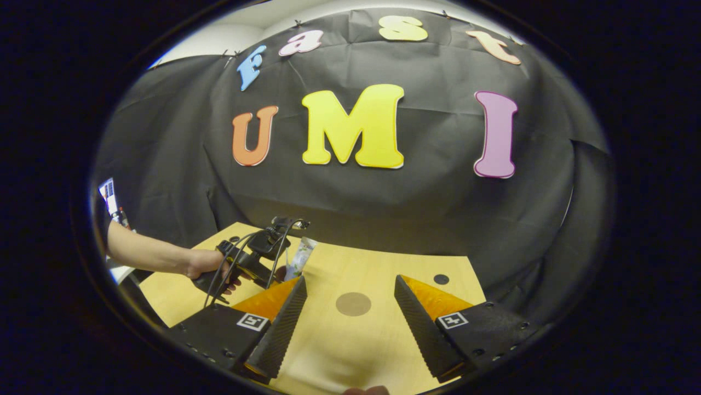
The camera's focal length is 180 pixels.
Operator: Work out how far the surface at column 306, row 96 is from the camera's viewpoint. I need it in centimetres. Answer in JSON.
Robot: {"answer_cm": 51.5}
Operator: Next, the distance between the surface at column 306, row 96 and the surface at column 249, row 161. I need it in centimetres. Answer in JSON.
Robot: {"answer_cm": 40.4}
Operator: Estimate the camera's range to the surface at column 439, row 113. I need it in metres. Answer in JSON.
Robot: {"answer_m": 0.399}
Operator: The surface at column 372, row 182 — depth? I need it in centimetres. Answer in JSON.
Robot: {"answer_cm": 52.8}
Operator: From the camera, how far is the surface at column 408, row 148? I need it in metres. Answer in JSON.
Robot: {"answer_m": 0.464}
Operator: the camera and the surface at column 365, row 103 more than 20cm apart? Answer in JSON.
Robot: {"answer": true}
